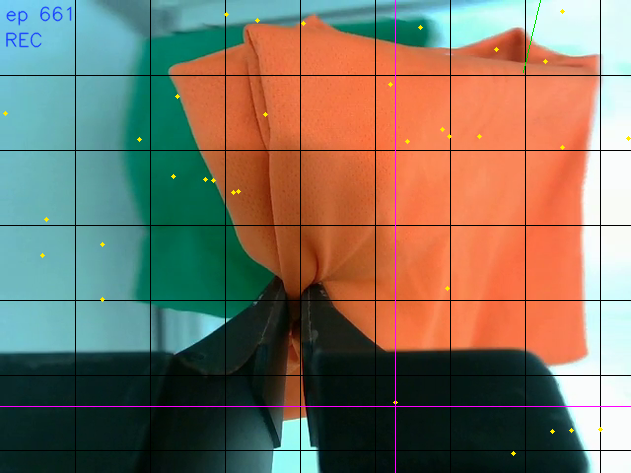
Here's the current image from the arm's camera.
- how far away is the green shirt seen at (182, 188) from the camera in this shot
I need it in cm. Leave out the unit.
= 30.3
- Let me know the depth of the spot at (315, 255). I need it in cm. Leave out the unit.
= 12.7
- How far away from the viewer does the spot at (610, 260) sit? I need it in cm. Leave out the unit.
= 25.1
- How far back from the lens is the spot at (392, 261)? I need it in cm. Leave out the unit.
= 14.6
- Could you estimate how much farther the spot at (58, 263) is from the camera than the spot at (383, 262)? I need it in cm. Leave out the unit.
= 15.5
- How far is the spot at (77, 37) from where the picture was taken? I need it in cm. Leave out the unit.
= 31.0
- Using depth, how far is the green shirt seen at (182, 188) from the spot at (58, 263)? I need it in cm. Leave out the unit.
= 11.3
